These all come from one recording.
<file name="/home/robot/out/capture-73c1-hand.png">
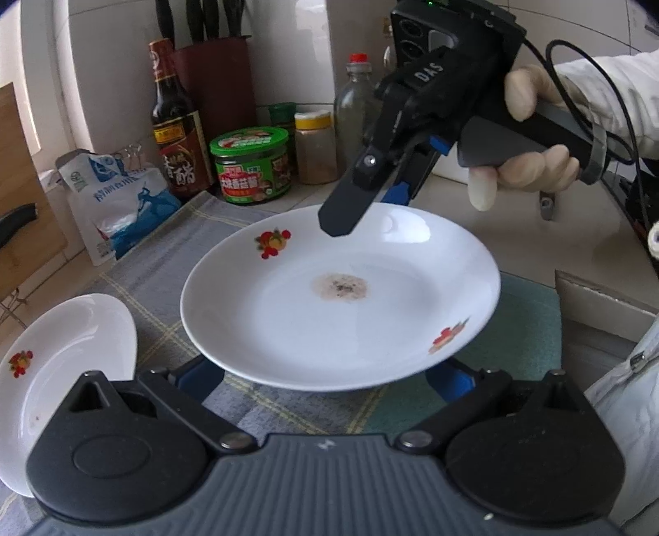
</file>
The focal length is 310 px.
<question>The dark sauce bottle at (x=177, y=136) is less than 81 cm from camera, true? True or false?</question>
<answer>True.</answer>
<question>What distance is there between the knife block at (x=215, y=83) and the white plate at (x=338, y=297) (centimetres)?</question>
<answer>38.1</answer>
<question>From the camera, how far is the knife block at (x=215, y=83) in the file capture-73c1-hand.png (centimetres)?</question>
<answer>35.7</answer>
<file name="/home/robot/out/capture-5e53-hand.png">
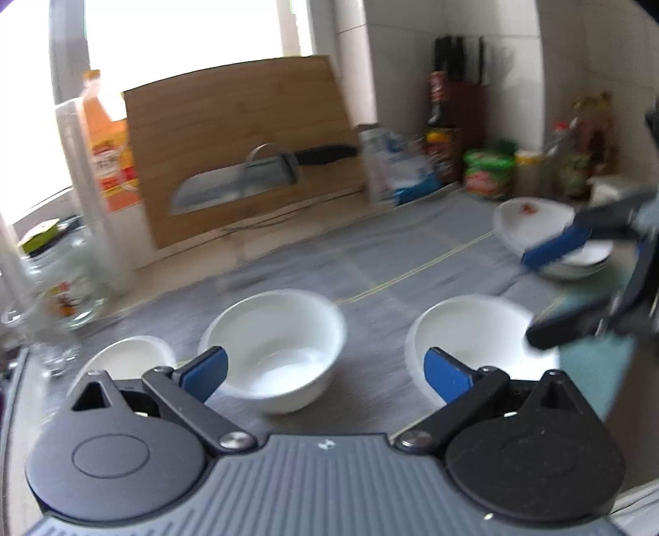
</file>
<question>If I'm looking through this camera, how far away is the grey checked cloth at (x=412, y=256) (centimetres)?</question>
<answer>40.0</answer>
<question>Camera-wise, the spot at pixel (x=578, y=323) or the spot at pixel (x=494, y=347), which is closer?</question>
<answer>spot at pixel (x=578, y=323)</answer>
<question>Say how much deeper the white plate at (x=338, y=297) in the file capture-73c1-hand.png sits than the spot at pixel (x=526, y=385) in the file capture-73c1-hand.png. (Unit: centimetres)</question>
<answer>10.4</answer>
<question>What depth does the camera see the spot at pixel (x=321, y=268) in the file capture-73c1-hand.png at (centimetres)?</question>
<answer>20.9</answer>
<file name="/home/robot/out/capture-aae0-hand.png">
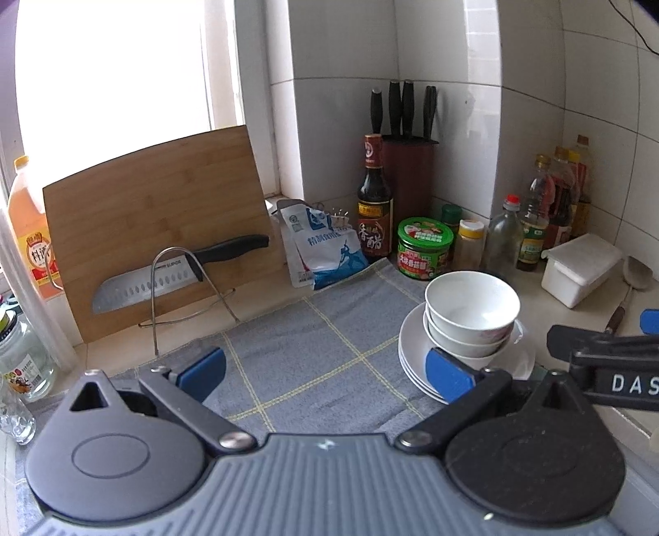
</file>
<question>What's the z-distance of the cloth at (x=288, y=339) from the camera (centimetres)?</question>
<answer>44.5</answer>
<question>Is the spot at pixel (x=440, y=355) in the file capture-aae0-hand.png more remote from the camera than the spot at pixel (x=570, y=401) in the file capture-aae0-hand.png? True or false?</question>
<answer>True.</answer>
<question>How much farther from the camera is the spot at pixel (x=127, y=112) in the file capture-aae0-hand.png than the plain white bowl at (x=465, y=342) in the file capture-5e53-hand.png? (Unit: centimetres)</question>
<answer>21.5</answer>
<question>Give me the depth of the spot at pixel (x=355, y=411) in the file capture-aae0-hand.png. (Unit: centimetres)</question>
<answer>33.4</answer>
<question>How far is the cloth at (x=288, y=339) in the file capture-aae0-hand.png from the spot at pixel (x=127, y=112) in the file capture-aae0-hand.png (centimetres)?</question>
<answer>55.7</answer>
